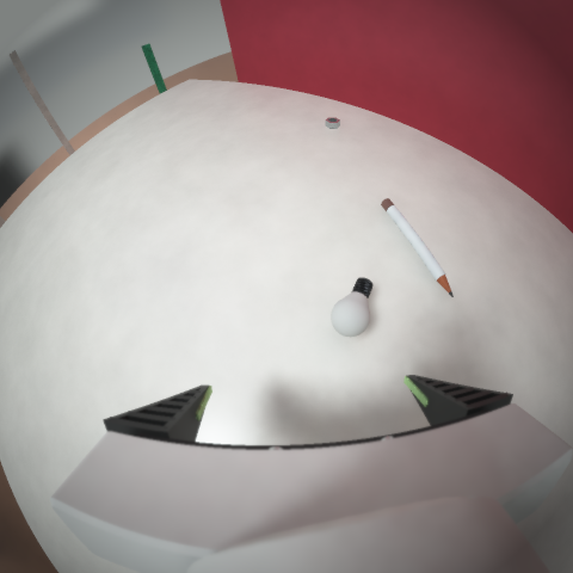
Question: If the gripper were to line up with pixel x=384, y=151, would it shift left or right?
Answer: right

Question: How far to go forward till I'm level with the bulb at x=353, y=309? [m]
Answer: 0.050 m

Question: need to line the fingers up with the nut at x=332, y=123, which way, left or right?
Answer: right

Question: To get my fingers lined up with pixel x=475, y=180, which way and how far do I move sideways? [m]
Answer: 0.243 m to the right

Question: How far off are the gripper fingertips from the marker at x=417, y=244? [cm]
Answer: 16.4 cm

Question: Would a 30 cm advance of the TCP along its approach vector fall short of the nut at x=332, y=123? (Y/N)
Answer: N

